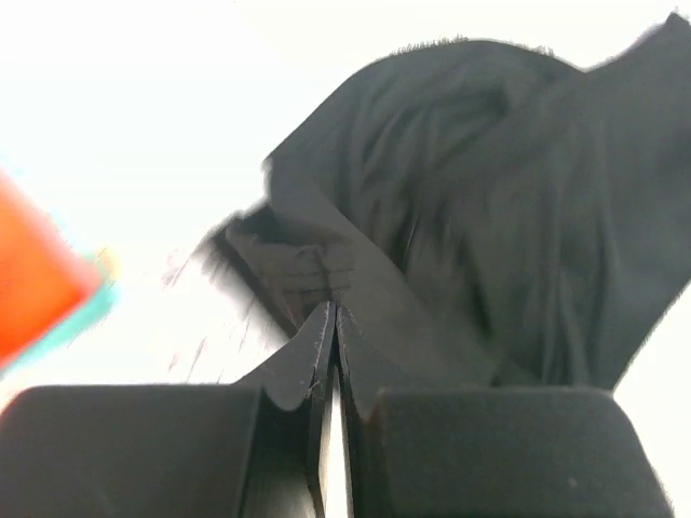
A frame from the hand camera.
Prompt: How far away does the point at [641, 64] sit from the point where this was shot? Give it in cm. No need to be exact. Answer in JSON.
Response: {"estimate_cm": 30}

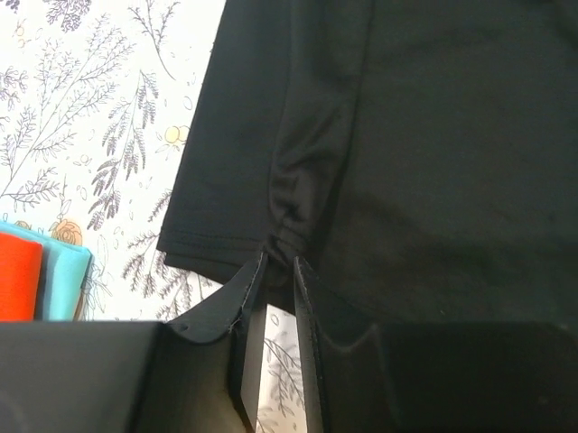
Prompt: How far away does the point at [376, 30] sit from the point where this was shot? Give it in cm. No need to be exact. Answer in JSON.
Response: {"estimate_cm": 19}

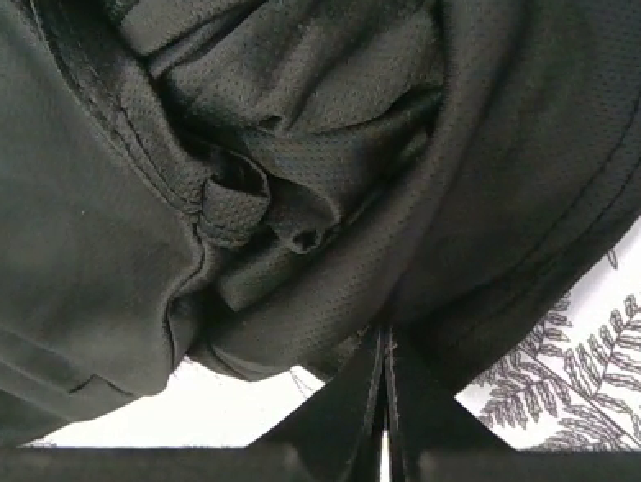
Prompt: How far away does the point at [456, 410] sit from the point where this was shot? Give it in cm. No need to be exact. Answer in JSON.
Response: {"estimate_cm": 9}

